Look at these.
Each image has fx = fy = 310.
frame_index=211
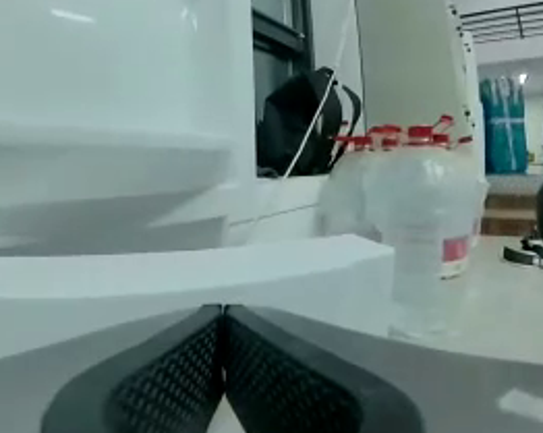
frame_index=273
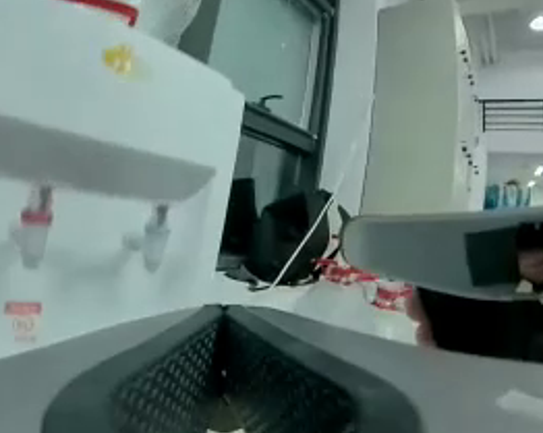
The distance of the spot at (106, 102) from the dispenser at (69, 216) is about 11 cm.
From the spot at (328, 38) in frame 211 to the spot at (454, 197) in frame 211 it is 106 cm.
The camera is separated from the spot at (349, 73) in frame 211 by 132 cm.
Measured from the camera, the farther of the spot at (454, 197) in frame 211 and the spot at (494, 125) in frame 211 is the spot at (494, 125) in frame 211.
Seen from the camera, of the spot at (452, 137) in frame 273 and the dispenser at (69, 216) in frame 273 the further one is the spot at (452, 137) in frame 273.
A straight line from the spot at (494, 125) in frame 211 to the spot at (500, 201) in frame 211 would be 118 cm long.
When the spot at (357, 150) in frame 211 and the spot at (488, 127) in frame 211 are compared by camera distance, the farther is the spot at (488, 127) in frame 211.
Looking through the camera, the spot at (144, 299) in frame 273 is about 33 cm away.
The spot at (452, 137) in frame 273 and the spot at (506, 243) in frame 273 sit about 139 cm from each other.
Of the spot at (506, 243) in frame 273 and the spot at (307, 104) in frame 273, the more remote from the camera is the spot at (307, 104) in frame 273.
